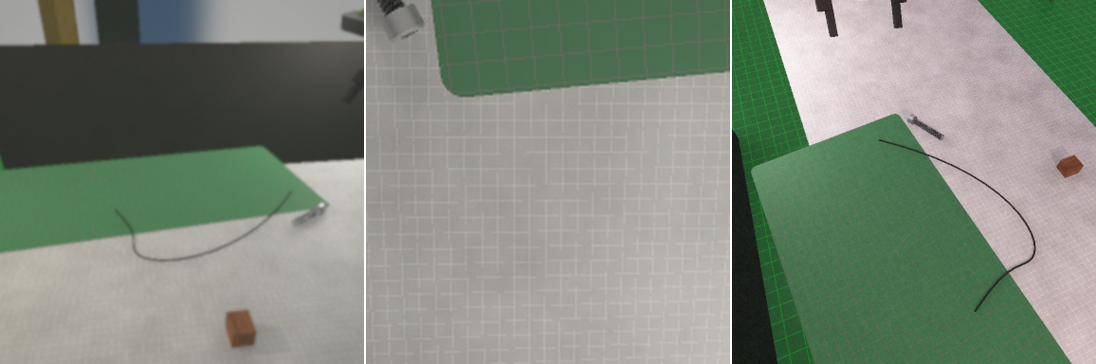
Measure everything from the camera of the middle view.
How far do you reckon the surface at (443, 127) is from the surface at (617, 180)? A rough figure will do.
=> about 10 centimetres
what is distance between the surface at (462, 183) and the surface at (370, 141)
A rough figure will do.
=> about 5 centimetres
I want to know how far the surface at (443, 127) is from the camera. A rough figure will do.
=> about 29 centimetres
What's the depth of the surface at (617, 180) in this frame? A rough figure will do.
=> about 30 centimetres
